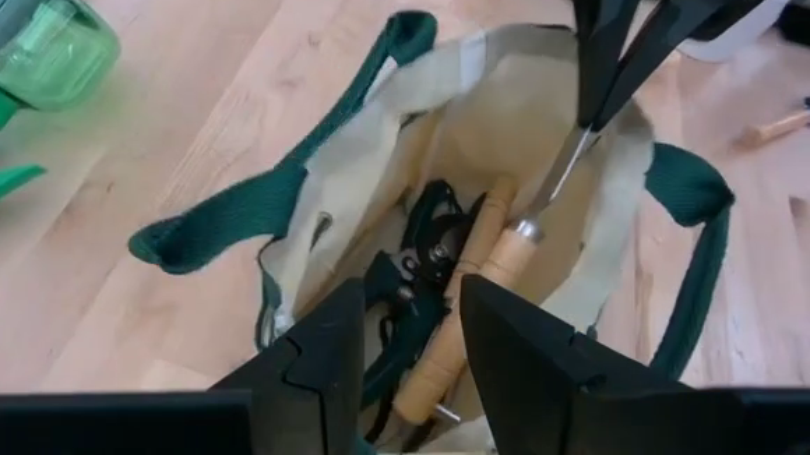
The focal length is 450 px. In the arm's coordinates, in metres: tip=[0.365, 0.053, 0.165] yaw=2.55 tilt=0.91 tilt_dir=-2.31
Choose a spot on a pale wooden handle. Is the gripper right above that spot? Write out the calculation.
Pale wooden handle: pixel (759, 136)
Going straight down, the gripper lands at: (330, 401)
Offset right in the picture ≈ 0.365 m
Offset up in the picture ≈ 0.220 m
Picture right, in the arm's axes = (cos(yaw), sin(yaw)) = (cos(2.55), sin(2.55)) = (-0.830, 0.558)
Picture up, in the arm's axes = (-sin(yaw), cos(yaw)) = (-0.558, -0.830)
Move = offset right × picture right + offset up × picture up = 0.365 × (-0.830, 0.558) + 0.220 × (-0.558, -0.830) = (-0.426, 0.021) m
Target = tip + move = (0.365, 0.053) + (-0.426, 0.021) = (-0.061, 0.074) m
Length of the move = √((-0.426)² + 0.021²) = 0.427 m
Lined up (within 0.02 m)? 0.427 ≥ 0.02, so no
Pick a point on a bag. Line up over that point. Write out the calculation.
Bag: pixel (461, 137)
Going straight down, the gripper lands at: (330, 401)
Offset right in the picture ≈ 0.063 m
Offset up in the picture ≈ 0.136 m
Picture right, in the arm's axes = (cos(yaw), sin(yaw)) = (cos(2.55), sin(2.55)) = (-0.830, 0.558)
Picture up, in the arm's axes = (-sin(yaw), cos(yaw)) = (-0.558, -0.830)
Move = offset right × picture right + offset up × picture up = 0.063 × (-0.830, 0.558) + 0.136 × (-0.558, -0.830) = (-0.128, -0.078) m
Target = tip + move = (0.365, 0.053) + (-0.128, -0.078) = (0.237, -0.025) m
Length of the move = √((-0.128)² + (-0.078)²) = 0.150 m
Already lined up (within 0.02 m)? 0.150 ≥ 0.02, so no
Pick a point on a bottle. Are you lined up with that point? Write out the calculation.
Bottle: pixel (14, 27)
Going straight down, the gripper lands at: (330, 401)
Offset right in the picture ≈ -0.195 m
Offset up in the picture ≈ 0.180 m
Picture right, in the arm's axes = (cos(yaw), sin(yaw)) = (cos(2.55), sin(2.55)) = (-0.830, 0.558)
Picture up, in the arm's axes = (-sin(yaw), cos(yaw)) = (-0.558, -0.830)
Move = offset right × picture right + offset up × picture up = -0.195 × (-0.830, 0.558) + 0.180 × (-0.558, -0.830) = (0.061, -0.258) m
Target = tip + move = (0.365, 0.053) + (0.061, -0.258) = (0.426, -0.205) m
Length of the move = √(0.061² + (-0.258)²) = 0.265 m
Lined up (within 0.02 m)? 0.265 ≥ 0.02, so no
